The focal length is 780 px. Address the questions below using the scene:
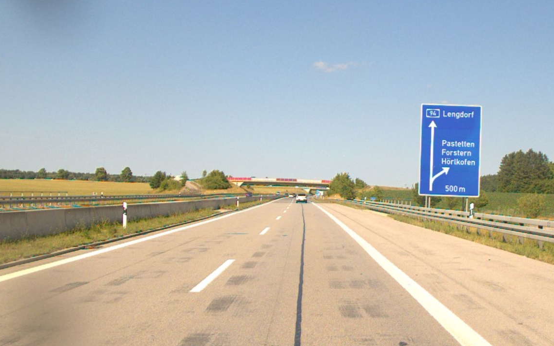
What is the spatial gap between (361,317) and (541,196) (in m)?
71.7

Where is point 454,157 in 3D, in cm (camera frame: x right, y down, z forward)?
(1138, -98, 4947)

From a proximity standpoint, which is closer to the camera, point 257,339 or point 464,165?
point 257,339

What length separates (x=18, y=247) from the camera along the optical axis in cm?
2002

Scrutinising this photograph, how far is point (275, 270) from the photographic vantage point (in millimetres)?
16285

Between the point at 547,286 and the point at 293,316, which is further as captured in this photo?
the point at 547,286

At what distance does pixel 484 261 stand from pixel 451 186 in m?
31.5

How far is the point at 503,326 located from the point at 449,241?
17463 millimetres

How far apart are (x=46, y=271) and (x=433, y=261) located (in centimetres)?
885

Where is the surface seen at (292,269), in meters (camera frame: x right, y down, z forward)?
(0.33, 1.94, 16.37)

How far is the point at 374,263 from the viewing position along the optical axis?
17918mm

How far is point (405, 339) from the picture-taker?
8.46m

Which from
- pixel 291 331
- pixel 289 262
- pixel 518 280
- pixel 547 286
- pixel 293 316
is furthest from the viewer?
pixel 289 262

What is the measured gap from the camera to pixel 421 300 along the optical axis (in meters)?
11.5

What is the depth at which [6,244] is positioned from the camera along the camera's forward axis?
20.0 metres

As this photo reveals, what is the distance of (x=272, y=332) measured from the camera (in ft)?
29.0

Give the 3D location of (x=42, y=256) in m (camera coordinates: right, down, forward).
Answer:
(-5.70, 1.95, 19.43)

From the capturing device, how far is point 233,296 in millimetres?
12003

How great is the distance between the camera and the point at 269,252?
69.2ft

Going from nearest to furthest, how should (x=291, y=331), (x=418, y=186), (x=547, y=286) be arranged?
(x=291, y=331) → (x=547, y=286) → (x=418, y=186)

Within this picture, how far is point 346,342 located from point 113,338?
8.36ft

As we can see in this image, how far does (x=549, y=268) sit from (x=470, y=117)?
112ft

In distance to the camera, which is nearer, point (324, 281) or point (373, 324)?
point (373, 324)
